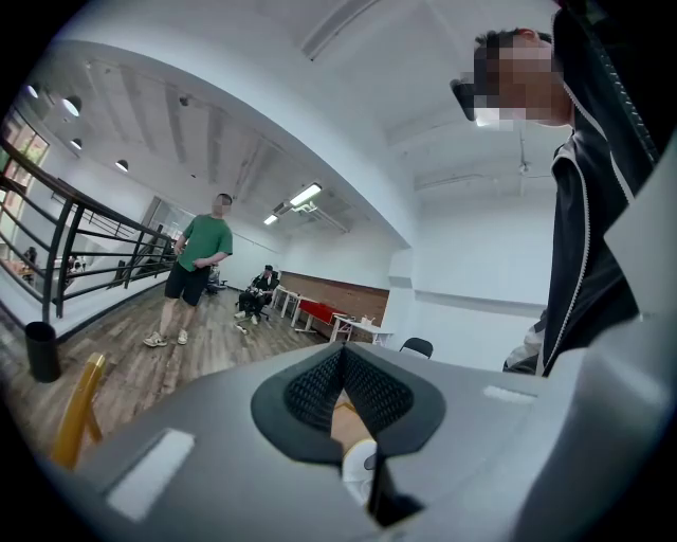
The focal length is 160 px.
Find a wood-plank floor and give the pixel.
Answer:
[159, 365]

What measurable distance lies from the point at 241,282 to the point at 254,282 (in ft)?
8.17

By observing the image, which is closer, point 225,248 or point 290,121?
point 290,121

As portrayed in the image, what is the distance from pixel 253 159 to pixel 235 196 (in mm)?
2827

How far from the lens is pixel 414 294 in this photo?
2370mm

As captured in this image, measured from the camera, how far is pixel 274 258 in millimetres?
6025

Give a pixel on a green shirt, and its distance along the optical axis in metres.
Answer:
[206, 238], 1.289 metres

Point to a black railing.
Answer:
(63, 254)

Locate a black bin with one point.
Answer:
[42,351]

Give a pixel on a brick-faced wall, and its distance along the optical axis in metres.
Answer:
(339, 291), 3.743 metres

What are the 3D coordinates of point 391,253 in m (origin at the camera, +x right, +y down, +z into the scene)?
(0.989, -0.236, 3.023)

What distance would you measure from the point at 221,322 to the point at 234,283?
3423mm

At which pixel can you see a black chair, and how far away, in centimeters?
(416, 346), 189.7 centimeters

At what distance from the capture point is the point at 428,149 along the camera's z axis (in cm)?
183.6

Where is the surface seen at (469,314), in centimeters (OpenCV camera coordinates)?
(170.2, 65.9, 173.8)

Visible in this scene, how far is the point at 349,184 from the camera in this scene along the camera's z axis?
4.999ft

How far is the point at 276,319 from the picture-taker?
3.84 metres

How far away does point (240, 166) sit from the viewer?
3504 mm

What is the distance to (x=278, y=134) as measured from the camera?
1.08m

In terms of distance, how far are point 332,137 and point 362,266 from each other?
2.51 m

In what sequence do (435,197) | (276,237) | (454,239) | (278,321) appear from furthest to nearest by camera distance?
(276,237) → (278,321) → (435,197) → (454,239)

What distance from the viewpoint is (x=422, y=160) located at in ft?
6.72

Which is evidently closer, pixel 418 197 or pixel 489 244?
pixel 489 244
